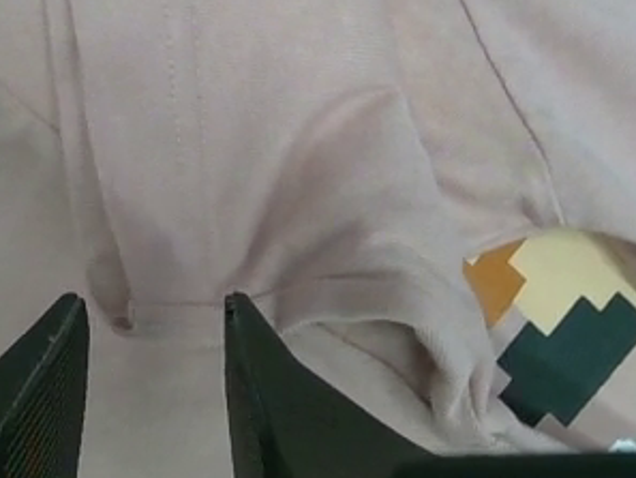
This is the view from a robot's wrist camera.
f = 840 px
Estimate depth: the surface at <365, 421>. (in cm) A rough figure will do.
The depth is 9 centimetres.
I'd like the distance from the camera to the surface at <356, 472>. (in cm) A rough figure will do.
8 centimetres or so.
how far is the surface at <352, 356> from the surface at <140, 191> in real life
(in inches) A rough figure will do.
roughly 2 inches
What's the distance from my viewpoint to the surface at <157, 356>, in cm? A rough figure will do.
Approximately 19 centimetres.
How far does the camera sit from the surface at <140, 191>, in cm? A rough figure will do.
About 18 centimetres.
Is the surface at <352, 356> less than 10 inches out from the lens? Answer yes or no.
yes
